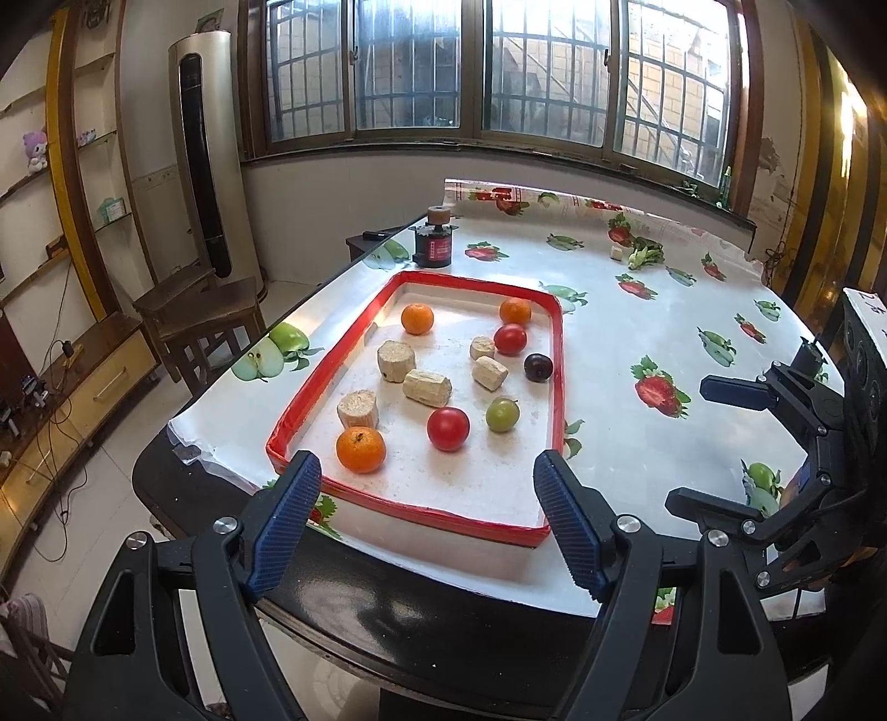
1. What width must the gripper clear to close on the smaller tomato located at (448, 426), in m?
0.03m.
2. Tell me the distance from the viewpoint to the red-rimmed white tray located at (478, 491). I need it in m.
0.23m.
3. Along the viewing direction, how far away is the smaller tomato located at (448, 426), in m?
0.24m.
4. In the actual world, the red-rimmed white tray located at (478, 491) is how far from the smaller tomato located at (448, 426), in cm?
5cm.
